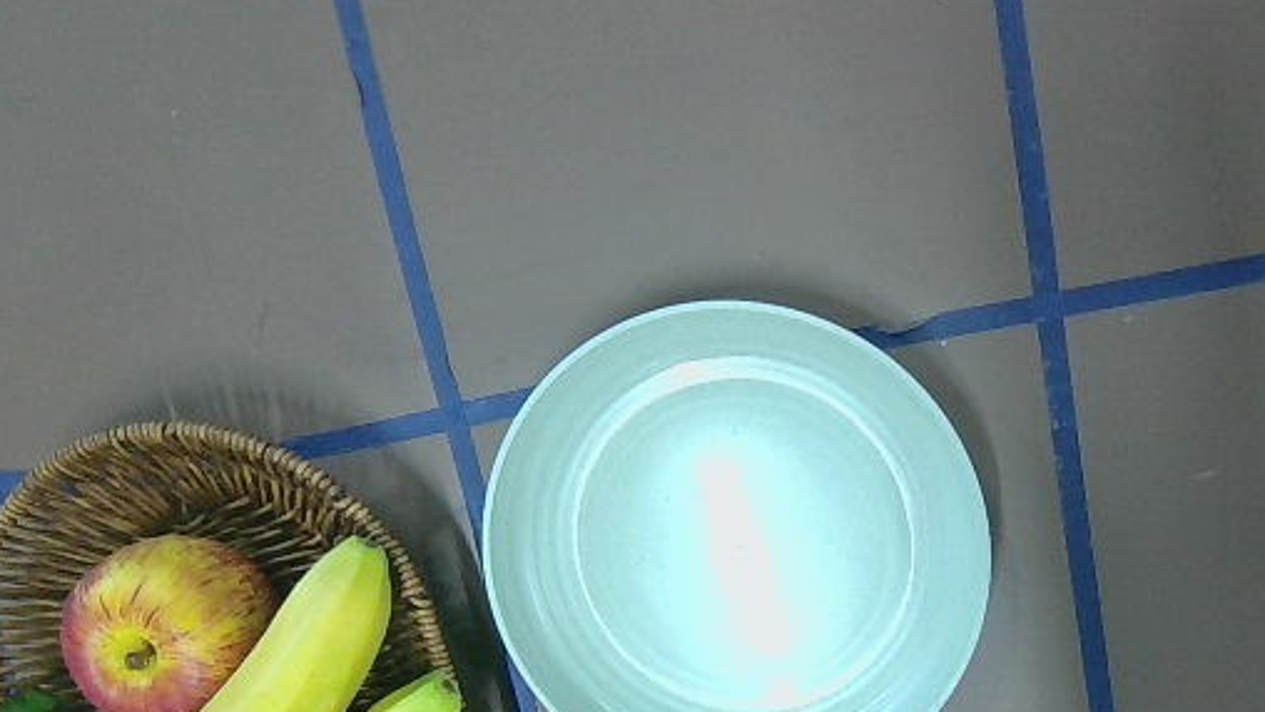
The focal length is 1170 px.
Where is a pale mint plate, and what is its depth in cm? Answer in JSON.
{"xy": [735, 548], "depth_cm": 46.1}
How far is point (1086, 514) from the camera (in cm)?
45.1
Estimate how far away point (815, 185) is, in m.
0.430
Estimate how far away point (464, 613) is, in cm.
48.7
